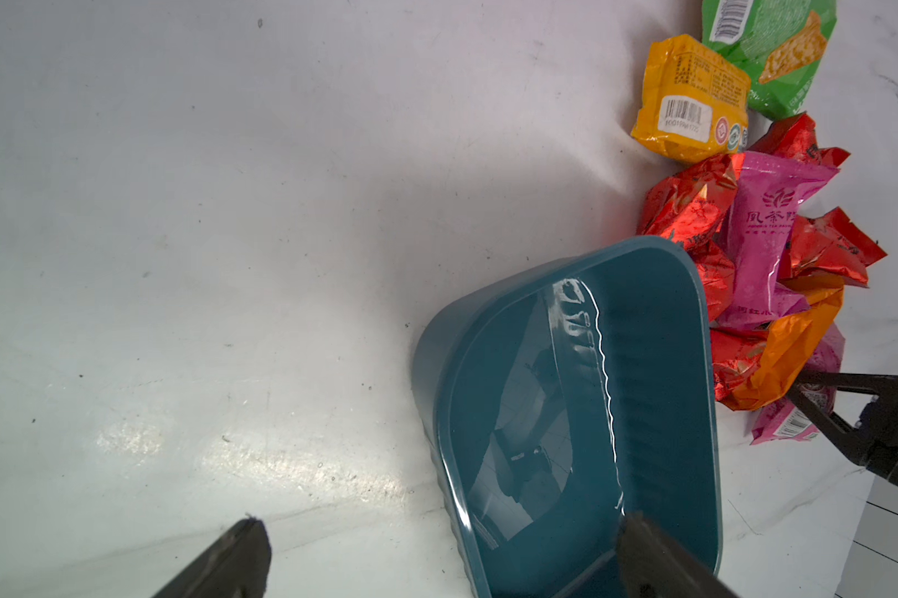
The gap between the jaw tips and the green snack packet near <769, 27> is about 33.4 centimetres.
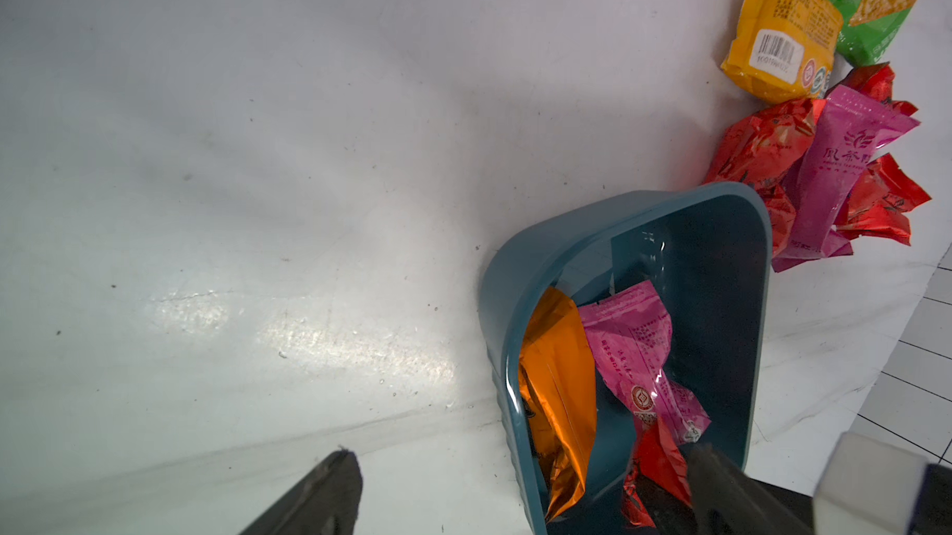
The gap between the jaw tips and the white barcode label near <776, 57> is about 25.1 centimetres.
